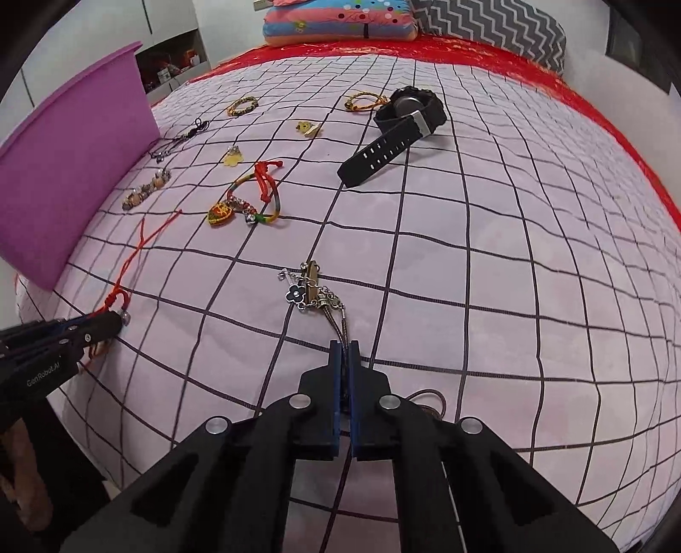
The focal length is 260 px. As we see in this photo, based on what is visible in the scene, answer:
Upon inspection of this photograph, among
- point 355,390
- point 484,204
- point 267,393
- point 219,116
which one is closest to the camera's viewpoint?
point 355,390

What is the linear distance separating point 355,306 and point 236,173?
0.17 metres

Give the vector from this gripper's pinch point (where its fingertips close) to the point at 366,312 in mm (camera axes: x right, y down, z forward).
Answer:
(11, -25, 4)

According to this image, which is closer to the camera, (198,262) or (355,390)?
(355,390)

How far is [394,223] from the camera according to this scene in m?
0.16

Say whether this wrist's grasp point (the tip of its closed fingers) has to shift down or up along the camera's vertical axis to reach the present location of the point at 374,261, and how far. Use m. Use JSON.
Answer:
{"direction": "up", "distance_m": 0.053}

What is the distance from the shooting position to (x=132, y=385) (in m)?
0.12

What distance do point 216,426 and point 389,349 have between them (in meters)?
0.09

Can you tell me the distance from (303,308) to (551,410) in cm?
14.9

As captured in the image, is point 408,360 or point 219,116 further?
point 219,116

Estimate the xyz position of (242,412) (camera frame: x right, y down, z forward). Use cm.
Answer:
(-4.8, 5.9, 11.0)

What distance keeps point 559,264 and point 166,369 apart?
263 millimetres

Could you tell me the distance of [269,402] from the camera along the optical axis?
0.11m

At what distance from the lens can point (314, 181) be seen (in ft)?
0.62

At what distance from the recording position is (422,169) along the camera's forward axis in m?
0.19

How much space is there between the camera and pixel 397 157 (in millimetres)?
199

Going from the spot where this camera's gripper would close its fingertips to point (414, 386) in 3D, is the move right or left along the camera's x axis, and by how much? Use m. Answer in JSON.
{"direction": "right", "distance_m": 0.033}

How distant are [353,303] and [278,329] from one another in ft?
0.13

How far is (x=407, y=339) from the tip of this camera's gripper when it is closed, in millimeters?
34

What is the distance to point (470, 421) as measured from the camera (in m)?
0.07

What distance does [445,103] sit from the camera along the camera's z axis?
272 mm

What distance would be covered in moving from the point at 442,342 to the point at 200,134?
14.67 inches

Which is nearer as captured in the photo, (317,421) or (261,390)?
(317,421)

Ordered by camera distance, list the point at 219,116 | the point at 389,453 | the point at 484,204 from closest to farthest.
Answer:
the point at 389,453
the point at 484,204
the point at 219,116

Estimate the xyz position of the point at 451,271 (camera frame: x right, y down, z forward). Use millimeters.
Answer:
(63, -11, 141)

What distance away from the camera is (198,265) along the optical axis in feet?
0.51

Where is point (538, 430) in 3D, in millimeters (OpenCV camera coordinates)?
(101, 72, 92)
